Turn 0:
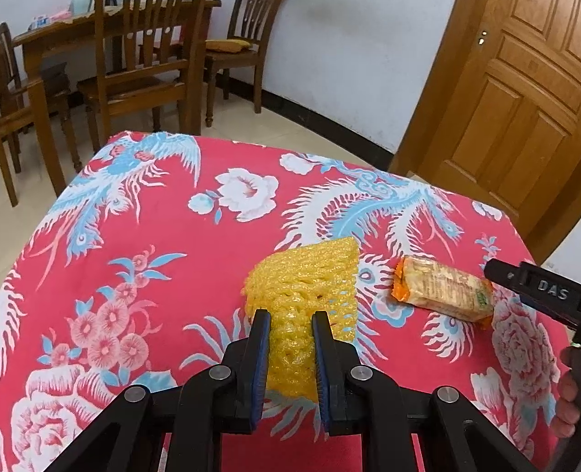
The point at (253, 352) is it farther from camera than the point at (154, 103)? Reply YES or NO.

NO

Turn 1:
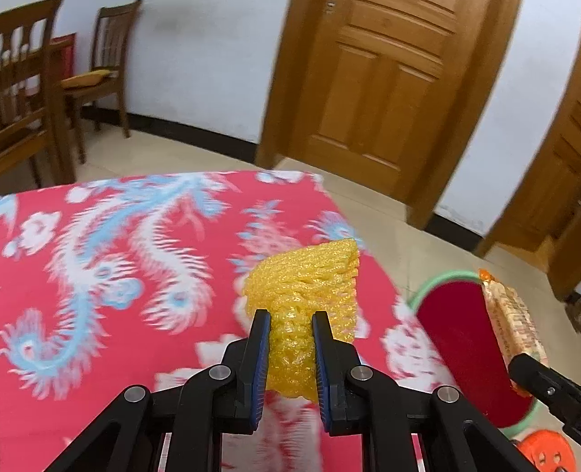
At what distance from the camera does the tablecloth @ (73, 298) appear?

Looks like 190 mm.

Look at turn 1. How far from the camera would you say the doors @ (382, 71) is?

Roughly 1198 mm from the viewpoint.

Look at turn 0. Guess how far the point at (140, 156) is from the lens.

Depth: 262 mm.

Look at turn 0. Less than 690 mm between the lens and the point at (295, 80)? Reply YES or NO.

NO

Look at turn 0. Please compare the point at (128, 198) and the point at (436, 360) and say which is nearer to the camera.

It's the point at (436, 360).

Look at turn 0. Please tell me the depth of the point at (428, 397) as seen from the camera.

66 mm or so.

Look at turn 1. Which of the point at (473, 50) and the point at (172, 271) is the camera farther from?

The point at (473, 50).

